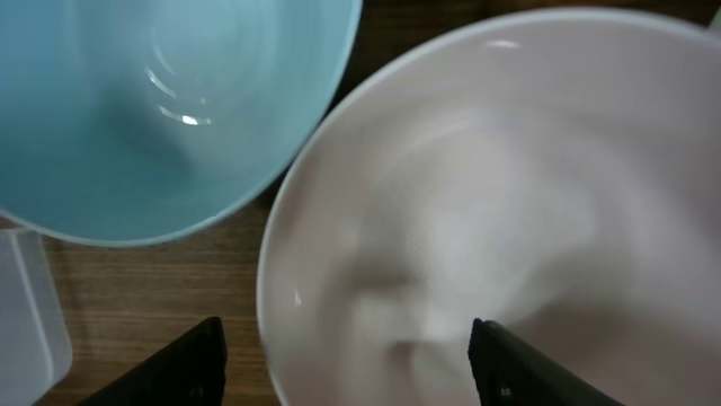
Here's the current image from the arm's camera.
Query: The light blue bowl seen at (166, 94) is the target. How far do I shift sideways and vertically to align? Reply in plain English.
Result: About 0.066m to the left and 0.053m up.
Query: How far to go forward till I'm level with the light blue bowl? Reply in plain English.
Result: Roughly 0.057m ahead of the tips.
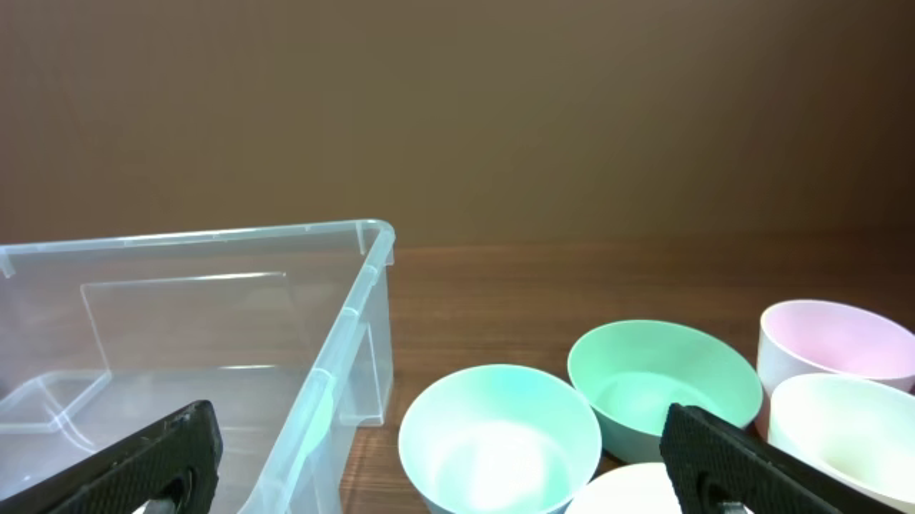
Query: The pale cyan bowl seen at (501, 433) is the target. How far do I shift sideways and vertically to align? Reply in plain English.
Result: About 0.032m to the right and 0.179m down.
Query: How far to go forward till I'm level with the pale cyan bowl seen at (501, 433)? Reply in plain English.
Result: Roughly 0.173m ahead of the tips.
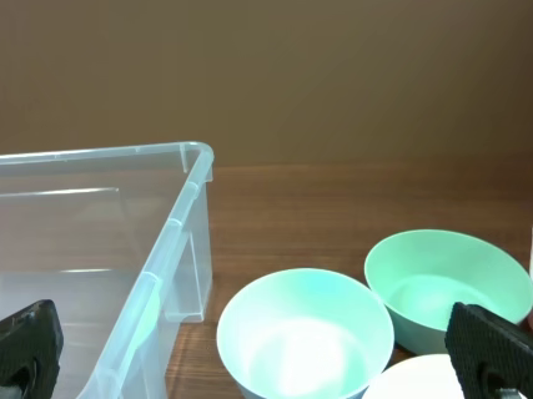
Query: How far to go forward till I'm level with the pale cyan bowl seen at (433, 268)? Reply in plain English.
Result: Roughly 0.225m ahead of the tips.
